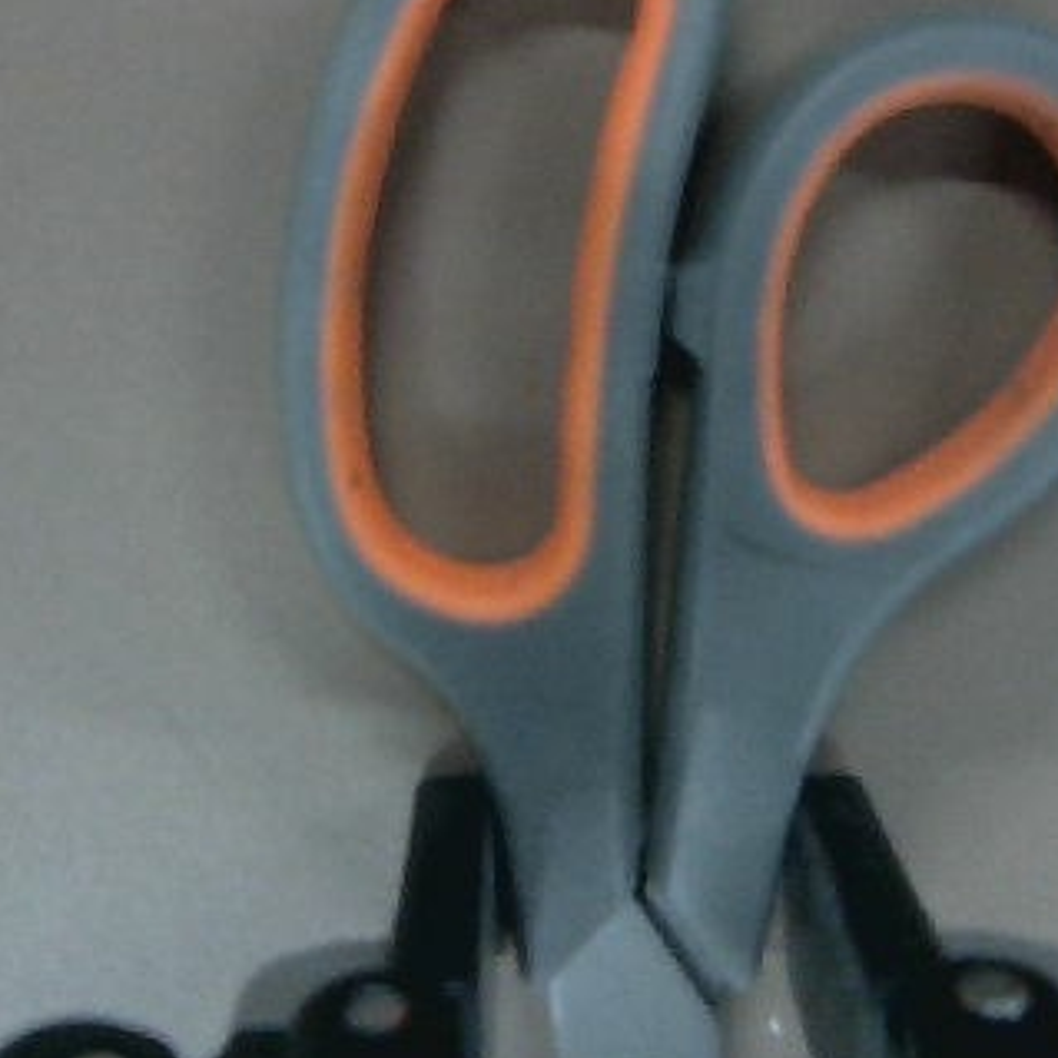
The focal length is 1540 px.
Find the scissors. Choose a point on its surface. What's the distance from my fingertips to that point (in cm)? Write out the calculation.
Where the fingertips would meet: pixel (638, 868), depth ≈ 16.0 cm
Scissors: pixel (645, 887), depth ≈ 13.9 cm
Ahead = object depth - fingertip depth = 13.9 - 16.0 = -2.1 cm
Right of the fingertips ≈ -0.1 cm
Down from the fingertips ≈ -0.6 cm
Distance = √(ahead² + right² + down²) = √((-2.1)² + (-0.1)² + (-0.6)²) = 2.2 cm
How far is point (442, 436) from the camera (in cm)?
14.1
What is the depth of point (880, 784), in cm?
15.1
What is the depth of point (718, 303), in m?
0.132
